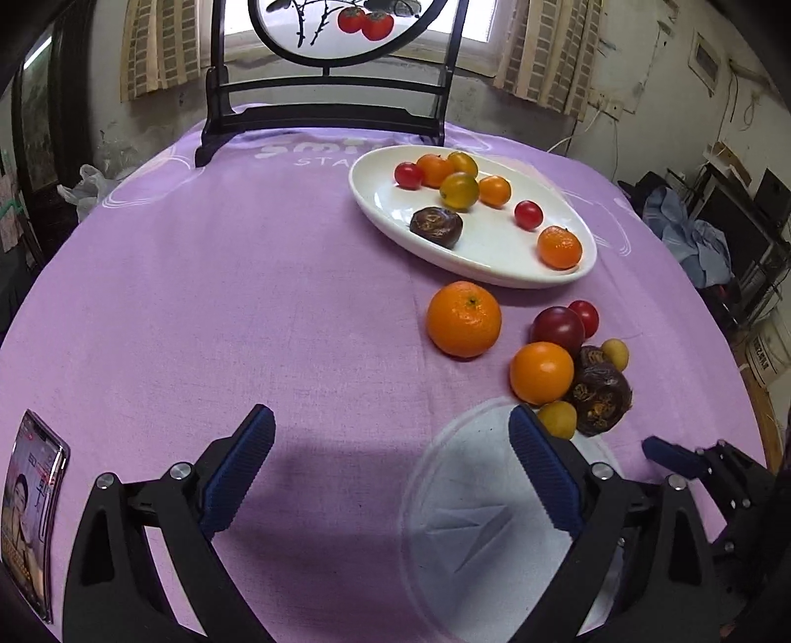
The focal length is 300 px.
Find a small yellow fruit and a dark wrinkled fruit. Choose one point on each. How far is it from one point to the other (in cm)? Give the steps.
Small yellow fruit: at (558, 416), depth ≈ 14.2 cm
Dark wrinkled fruit: at (435, 224), depth ≈ 22.3 cm
Gap in the image plane ≈ 13.9 cm
Depth gap = 22.3 - 14.2 = 8.1 cm
Distance = √(gap in the image plane² + depth gap²) = √(13.9² + 8.1²) = 16.1 cm
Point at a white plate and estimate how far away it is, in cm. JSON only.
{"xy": [493, 251], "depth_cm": 25.2}
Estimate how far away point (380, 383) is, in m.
0.167
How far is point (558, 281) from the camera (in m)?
0.195
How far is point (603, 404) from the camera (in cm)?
14.4
